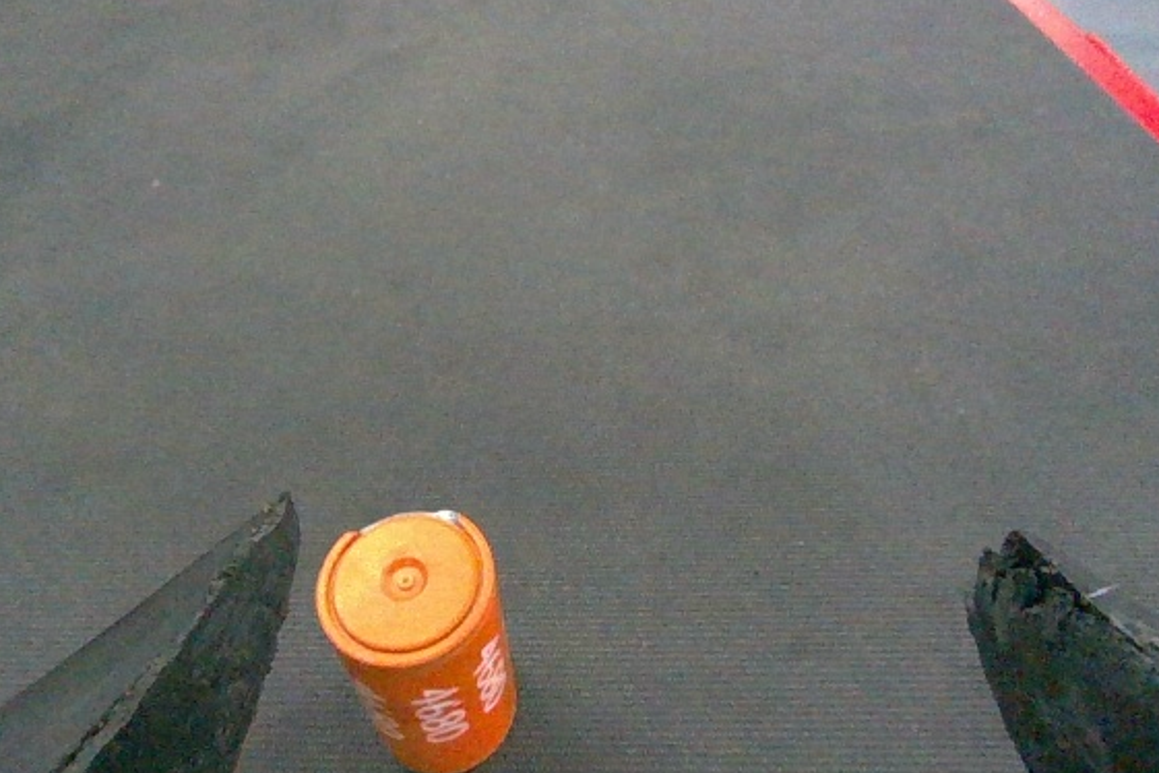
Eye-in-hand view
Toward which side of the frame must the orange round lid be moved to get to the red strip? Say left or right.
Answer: Right
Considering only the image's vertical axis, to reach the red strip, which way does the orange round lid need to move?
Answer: Up
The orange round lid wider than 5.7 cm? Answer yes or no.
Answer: No
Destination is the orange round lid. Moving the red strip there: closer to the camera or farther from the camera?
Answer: Closer
